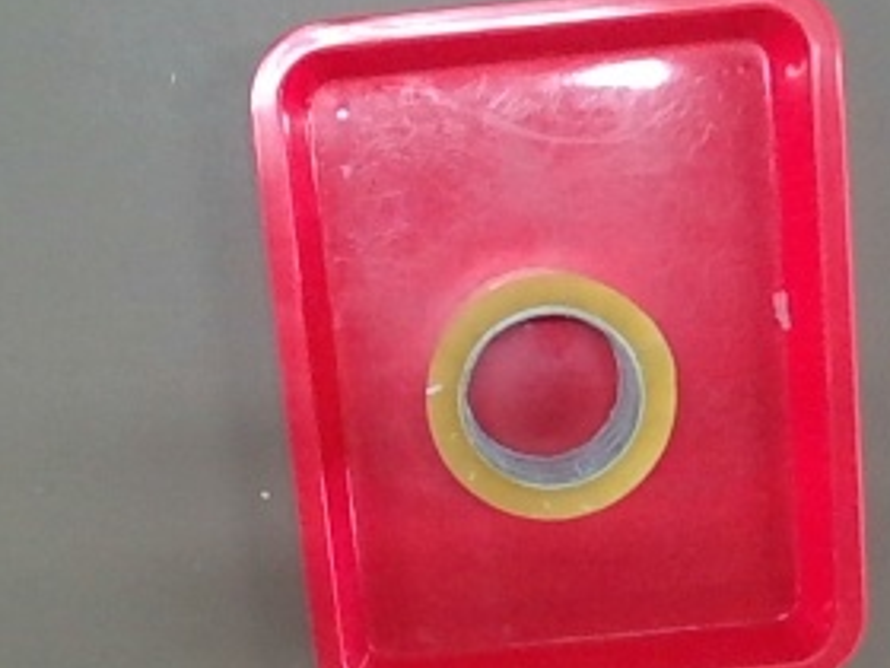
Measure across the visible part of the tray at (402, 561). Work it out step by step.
Actual span ≈ 26.6 cm
Edges: (279, 380), (852, 325)
Apparent span = sqrt((852 - 279)^2 + (380 - 325)^2) = 576 px
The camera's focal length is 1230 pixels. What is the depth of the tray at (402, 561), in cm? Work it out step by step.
Depth = focal length * actual span / apparent span = 1230 * 26.6 / 576 = 56.8 cm
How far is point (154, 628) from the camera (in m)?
0.621
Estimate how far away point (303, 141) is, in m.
0.573
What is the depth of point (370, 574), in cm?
61.3
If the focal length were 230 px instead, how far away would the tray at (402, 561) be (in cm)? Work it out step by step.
Depth = focal length * actual span / apparent span = 230 * 26.6 / 576 = 10.6 cm
